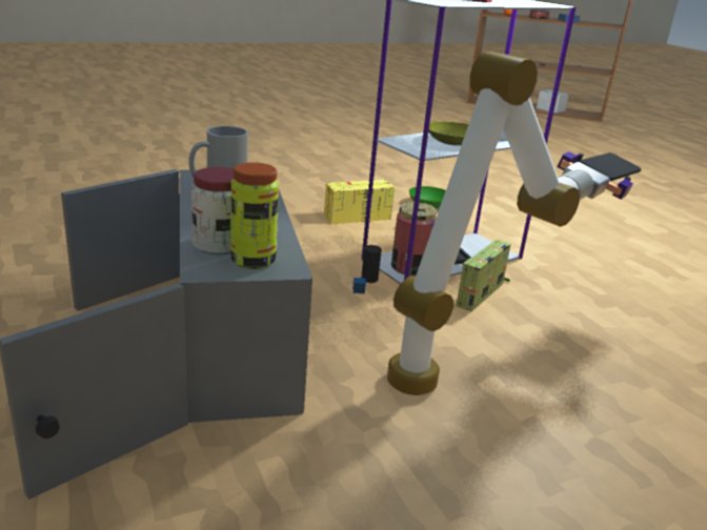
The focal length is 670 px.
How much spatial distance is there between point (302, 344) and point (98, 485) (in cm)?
33.4

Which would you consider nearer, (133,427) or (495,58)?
(133,427)

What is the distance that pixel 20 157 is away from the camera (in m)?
2.04

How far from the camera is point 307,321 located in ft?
3.19

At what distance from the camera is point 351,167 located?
86.59 inches

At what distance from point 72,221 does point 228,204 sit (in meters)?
0.40

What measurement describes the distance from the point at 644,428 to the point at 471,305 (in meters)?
0.41

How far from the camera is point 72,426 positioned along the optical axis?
84.5 cm

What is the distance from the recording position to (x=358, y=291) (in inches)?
55.83

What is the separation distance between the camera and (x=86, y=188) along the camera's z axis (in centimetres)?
118.8

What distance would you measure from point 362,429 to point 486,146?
1.517ft

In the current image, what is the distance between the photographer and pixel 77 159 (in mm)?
2061

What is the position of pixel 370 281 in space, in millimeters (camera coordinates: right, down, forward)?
(37, 35, 1465)

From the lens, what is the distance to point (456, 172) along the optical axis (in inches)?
40.21

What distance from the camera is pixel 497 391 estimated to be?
3.764ft

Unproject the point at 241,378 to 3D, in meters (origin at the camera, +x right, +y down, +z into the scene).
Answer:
(-0.166, 0.167, 0.989)

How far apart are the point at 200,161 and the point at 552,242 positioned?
3.627 feet

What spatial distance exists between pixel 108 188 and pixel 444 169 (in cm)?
129.6

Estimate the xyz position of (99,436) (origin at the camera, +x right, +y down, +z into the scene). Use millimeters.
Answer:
(-339, 230, 883)
